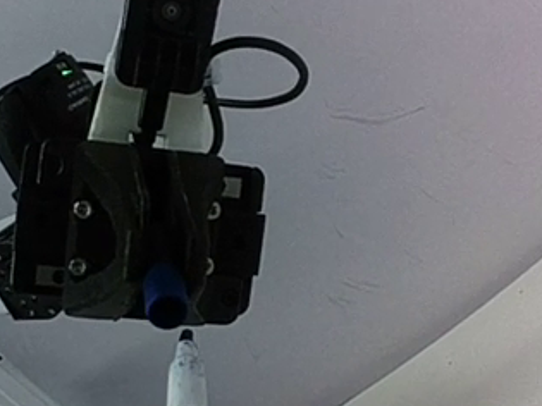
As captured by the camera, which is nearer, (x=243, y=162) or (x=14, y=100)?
(x=14, y=100)

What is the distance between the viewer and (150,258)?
0.155 m

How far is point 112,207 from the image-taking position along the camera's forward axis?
0.182 metres

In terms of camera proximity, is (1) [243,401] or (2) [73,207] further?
(1) [243,401]

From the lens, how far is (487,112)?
2.334 feet

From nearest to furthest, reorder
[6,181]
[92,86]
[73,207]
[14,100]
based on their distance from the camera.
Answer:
[73,207]
[14,100]
[92,86]
[6,181]

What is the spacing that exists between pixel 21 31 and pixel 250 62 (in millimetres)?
256

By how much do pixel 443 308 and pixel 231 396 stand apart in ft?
0.934

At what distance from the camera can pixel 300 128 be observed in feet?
2.185

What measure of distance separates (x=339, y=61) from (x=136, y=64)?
1.569ft

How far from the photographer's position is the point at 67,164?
21.6cm

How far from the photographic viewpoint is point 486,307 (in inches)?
27.92

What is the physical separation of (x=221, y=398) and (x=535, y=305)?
391 millimetres

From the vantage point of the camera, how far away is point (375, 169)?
68.9 cm

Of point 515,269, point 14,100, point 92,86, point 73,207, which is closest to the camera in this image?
point 73,207

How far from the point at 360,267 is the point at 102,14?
1.355ft

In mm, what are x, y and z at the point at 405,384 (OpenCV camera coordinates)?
(160, 209, 661)

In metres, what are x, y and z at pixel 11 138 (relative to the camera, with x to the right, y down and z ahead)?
(-0.137, -0.035, 0.292)

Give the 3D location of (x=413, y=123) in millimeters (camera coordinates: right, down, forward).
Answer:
(171, -95, 692)

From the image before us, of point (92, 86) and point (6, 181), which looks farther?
point (6, 181)

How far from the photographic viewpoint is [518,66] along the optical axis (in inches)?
28.13

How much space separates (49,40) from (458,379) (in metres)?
0.582

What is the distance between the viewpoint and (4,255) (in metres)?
0.347
